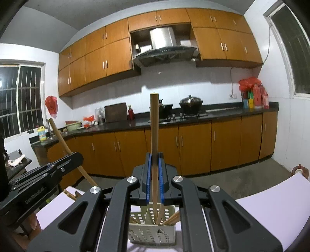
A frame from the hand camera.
Find the distance between the spot at pixel <229, 137> and the camera.
Options: 1.2 m | 2.2 m | 0.7 m

1.2 m

Is the spot at pixel <223, 63> farther from the camera than the spot at pixel <155, 227>, or is it the other way around?
Options: the spot at pixel <223, 63> | the spot at pixel <155, 227>

the spot at pixel <223, 63>

If I'm looking through this camera, how far away is the spot at pixel <97, 42>?
Options: 3.1 m | 1.4 m | 4.6 m | 2.1 m

1.4 m

How far from the camera would you say the spot at pixel <84, 92> is?
Options: 3.0 m | 1.4 m | 2.0 m | 4.3 m

2.0 m

Estimate the camera's range to the spot at pixel <144, 111>.
Options: 1.9 m | 3.7 m | 1.0 m | 7.1 m

1.9 m

What's the depth to the spot at pixel <179, 26>?
Options: 3.5 m | 1.3 m | 2.1 m | 0.8 m

1.3 m

The spot at pixel <155, 227> from the spot at pixel <144, 111>, distance?
Options: 1.8 m | 0.2 m | 0.9 m | 0.5 m

1.8 m

